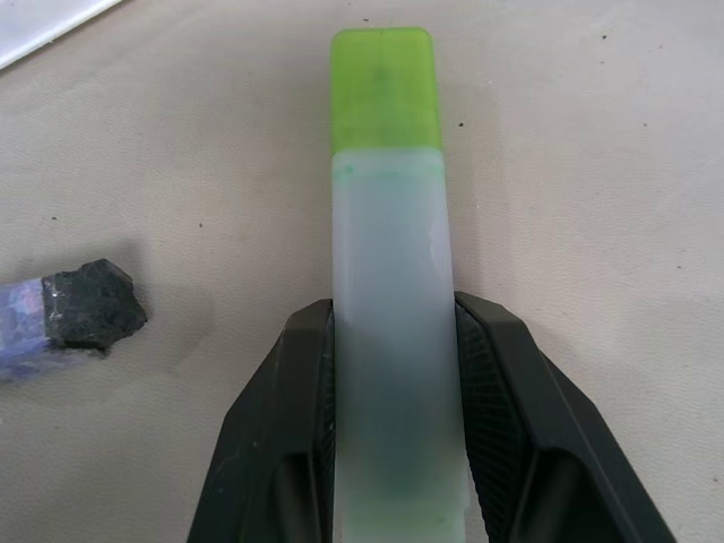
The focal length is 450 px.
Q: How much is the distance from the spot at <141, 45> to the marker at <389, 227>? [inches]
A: 3.6 inches
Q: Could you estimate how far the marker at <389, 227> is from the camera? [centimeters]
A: 8.6 centimeters
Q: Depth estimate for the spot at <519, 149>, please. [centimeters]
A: 11.2 centimeters
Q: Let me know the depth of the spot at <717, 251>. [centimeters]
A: 10.6 centimeters
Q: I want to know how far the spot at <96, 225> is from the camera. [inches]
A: 4.2 inches
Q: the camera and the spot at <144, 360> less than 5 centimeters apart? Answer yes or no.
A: no
